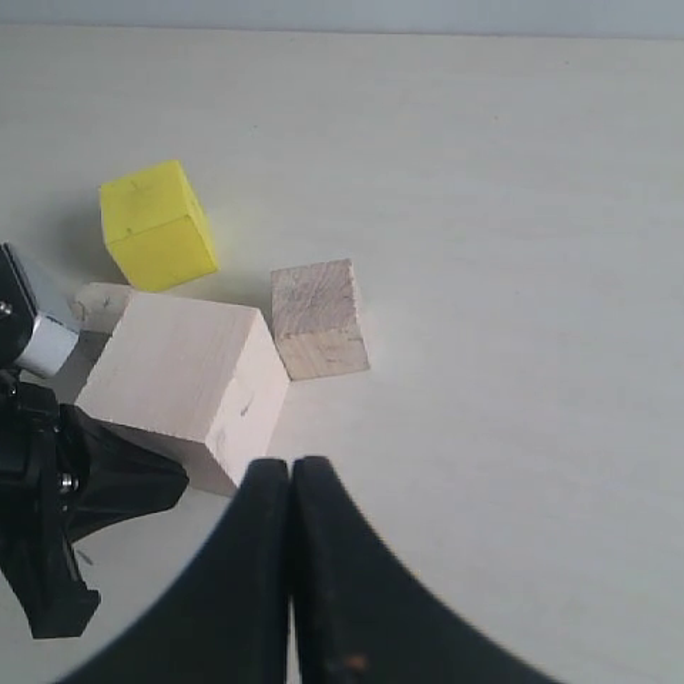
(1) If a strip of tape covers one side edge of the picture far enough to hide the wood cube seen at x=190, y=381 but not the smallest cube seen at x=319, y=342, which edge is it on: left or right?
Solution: left
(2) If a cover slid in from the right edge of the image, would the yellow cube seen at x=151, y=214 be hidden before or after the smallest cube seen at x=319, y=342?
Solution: after
